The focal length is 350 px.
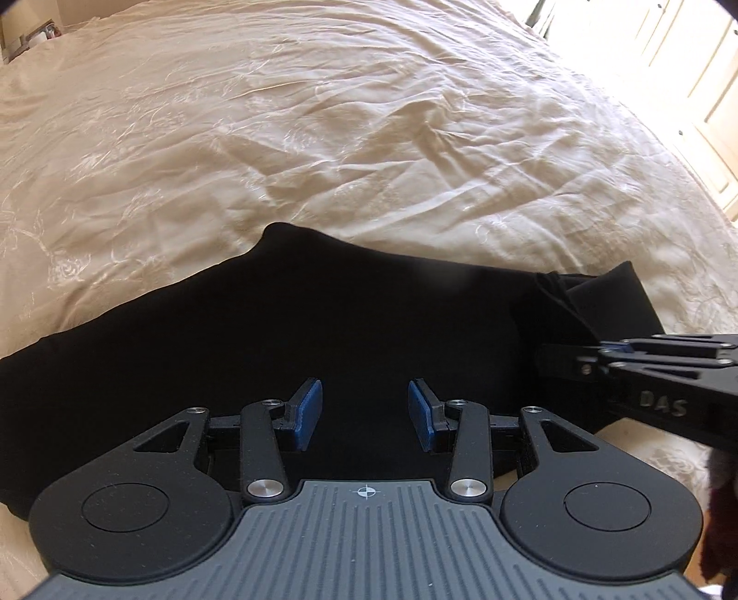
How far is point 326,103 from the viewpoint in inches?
13.31

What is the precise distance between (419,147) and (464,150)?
2.10 inches

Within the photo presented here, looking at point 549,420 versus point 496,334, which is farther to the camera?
point 496,334

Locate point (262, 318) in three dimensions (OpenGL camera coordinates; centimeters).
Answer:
(-6.7, -0.6, -21.3)

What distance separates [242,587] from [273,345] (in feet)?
0.582

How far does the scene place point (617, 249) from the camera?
0.303 m

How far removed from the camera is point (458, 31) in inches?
22.33

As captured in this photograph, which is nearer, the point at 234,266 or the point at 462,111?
the point at 234,266

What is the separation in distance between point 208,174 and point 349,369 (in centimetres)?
22.1

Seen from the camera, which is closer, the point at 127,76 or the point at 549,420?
the point at 549,420

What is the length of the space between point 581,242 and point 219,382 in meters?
0.348

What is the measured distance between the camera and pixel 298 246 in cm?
22.9

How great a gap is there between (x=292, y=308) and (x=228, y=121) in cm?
24.4

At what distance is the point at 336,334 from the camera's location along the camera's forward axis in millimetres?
217

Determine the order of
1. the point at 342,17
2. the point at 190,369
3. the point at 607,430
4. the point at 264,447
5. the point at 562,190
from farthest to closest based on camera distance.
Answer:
the point at 342,17 → the point at 562,190 → the point at 607,430 → the point at 190,369 → the point at 264,447

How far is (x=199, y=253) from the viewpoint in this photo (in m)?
0.243

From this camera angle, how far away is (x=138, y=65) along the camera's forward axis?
1.306 feet

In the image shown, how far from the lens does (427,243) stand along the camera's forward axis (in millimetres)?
272

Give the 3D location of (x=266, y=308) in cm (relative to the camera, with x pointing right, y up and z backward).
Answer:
(-6.4, 0.1, -21.5)

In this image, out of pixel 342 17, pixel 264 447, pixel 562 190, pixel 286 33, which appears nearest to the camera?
pixel 264 447

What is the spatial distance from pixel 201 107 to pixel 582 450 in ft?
1.480

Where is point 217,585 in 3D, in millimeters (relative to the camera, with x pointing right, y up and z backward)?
(-23, -42, -36)

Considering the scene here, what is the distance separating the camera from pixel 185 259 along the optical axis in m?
0.239
